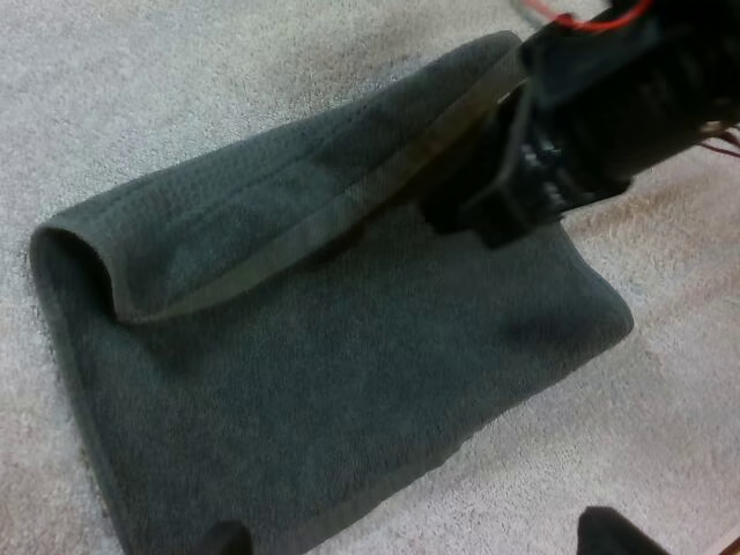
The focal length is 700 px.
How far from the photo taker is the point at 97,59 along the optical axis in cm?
36.2

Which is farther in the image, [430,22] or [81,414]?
[430,22]

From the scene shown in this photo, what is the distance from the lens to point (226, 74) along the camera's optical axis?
1.253 ft

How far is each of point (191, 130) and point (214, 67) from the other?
40mm

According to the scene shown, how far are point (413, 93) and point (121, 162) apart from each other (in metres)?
0.150

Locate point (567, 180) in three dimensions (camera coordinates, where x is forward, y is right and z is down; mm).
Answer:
(288, 75, -44)

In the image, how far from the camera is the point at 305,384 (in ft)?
1.135

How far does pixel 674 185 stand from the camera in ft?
1.508

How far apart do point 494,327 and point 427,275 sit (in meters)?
0.047

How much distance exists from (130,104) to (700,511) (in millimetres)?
377

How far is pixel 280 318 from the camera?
1.154 feet

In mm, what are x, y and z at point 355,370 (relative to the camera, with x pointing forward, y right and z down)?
(355, -14, 41)

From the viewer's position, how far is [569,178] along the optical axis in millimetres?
287

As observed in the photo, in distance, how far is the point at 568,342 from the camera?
0.400m

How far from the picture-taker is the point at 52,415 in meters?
0.309

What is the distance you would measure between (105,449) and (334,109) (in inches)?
7.89

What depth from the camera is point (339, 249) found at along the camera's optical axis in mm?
370

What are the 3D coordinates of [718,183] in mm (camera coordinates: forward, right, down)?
(473, 223, -71)

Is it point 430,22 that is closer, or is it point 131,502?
point 131,502

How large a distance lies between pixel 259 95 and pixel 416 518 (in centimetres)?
23.6
